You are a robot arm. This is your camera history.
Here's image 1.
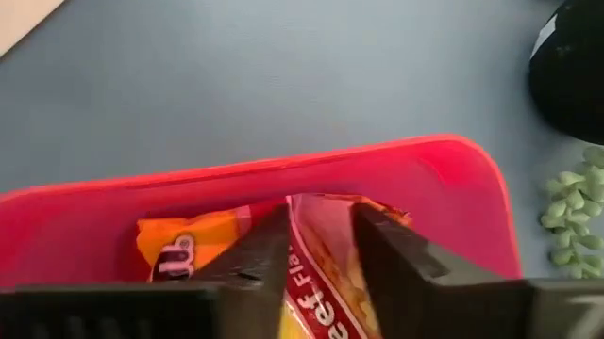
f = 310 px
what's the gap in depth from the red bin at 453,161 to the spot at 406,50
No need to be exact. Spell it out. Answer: seven centimetres
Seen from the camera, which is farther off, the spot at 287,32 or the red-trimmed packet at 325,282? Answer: the spot at 287,32
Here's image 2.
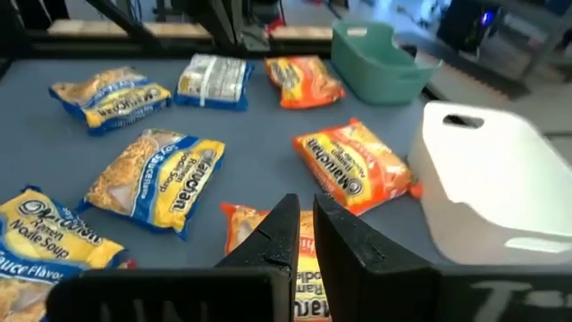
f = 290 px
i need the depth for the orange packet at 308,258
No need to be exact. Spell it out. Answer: twenty-four centimetres
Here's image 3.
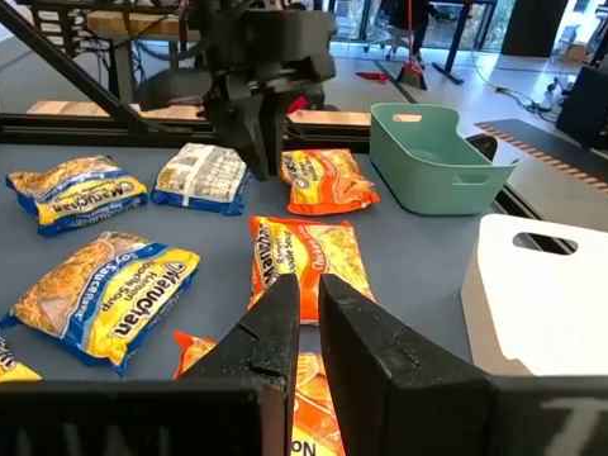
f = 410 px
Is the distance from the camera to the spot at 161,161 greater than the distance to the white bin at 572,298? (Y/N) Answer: Y
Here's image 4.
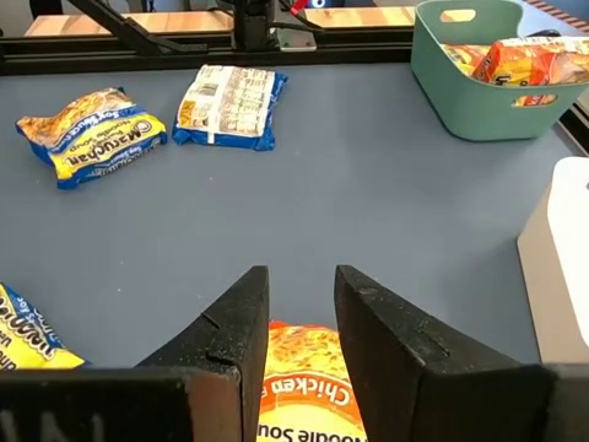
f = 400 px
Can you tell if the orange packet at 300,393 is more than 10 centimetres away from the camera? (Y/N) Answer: Y
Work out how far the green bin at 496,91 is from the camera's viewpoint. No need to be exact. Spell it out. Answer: forty centimetres
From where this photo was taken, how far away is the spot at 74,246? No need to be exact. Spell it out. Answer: thirty-four centimetres
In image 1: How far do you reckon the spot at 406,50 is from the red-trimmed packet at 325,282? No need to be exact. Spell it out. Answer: thirteen centimetres
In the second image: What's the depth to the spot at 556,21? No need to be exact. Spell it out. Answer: two hundred fifty-three centimetres
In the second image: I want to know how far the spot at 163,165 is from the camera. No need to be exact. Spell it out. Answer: thirty-one centimetres
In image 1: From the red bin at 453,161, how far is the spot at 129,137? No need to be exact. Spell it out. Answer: twelve centimetres
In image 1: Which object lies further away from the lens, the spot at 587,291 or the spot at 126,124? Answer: the spot at 126,124
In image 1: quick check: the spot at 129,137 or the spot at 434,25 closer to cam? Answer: the spot at 129,137
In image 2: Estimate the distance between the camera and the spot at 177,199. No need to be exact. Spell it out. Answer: twenty-nine centimetres
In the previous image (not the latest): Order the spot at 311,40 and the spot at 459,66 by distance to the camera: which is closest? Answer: the spot at 311,40
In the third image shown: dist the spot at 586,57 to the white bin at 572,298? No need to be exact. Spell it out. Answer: four hundred two centimetres
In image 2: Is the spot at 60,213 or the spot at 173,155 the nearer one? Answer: the spot at 60,213
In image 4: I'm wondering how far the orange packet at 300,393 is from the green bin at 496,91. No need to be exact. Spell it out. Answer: thirty-four centimetres
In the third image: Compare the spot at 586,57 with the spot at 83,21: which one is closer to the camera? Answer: the spot at 83,21
